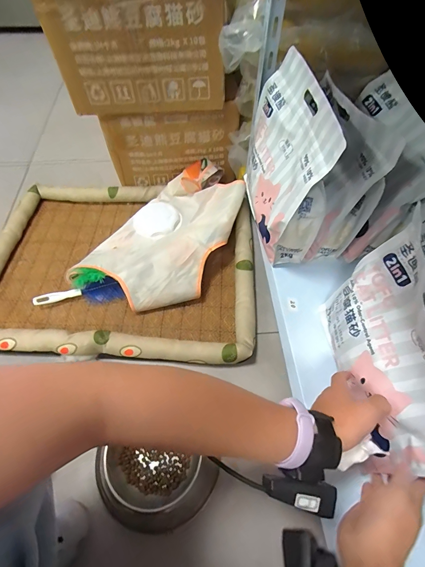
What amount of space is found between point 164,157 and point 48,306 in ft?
1.461

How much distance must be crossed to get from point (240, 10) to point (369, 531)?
2.343ft

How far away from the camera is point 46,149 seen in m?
0.938

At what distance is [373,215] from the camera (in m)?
0.542

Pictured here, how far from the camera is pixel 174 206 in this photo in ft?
2.347

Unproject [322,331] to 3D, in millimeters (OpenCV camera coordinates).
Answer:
(197, 86, 530)

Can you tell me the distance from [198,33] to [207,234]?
350 millimetres

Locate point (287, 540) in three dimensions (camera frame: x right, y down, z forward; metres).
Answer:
(0.068, 0.233, 0.268)

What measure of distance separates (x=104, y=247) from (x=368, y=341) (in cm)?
56.0

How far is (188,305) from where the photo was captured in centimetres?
64.2

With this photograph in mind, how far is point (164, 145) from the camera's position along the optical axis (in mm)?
712

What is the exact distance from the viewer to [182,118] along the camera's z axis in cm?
66.0

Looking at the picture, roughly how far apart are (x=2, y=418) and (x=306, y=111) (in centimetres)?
53.3

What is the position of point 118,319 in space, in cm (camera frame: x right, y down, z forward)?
(-19.8, 7.6, 62.2)

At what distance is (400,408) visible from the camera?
1.131 feet

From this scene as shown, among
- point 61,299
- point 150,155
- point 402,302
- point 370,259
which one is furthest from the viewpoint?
point 150,155

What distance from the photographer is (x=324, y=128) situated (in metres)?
0.414

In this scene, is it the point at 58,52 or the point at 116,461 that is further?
the point at 58,52

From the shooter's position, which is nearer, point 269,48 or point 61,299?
point 269,48

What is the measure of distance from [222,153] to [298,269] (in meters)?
0.373

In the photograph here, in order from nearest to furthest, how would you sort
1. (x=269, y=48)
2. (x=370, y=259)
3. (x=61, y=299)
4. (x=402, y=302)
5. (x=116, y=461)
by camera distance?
(x=402, y=302) → (x=370, y=259) → (x=116, y=461) → (x=269, y=48) → (x=61, y=299)

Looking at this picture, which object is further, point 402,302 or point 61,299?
point 61,299

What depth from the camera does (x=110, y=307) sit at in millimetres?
639
